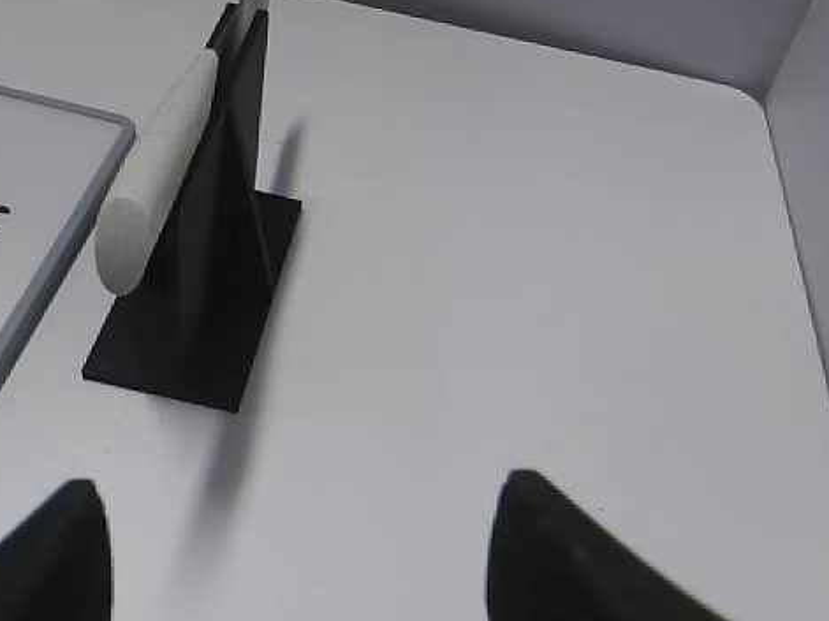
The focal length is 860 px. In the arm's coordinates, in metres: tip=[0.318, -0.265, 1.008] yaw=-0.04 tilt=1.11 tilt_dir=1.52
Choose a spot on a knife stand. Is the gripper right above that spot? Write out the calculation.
Knife stand: at (198, 266)
Spot straight below the gripper: below the picture
Offset right in the picture: about -0.039 m
Offset up in the picture: about 0.221 m
Picture right, in the arm's axes = (cos(yaw), sin(yaw)) = (cos(-0.04), sin(-0.04)) = (0.999, -0.040)
Picture up, in the arm's axes = (-sin(yaw), cos(yaw)) = (0.040, 0.999)
Move = offset right * picture right + offset up * picture up = -0.039 * (0.999, -0.040) + 0.221 * (0.040, 0.999) = (-0.030, 0.222) m
Target = tip + move = (0.318, -0.265) + (-0.030, 0.222) = (0.288, -0.043) m
Distance to move = sqrt((-0.030)^2 + 0.222^2) = 0.224 m
Lined up (within 0.02 m)? 0.224 >= 0.02, so no
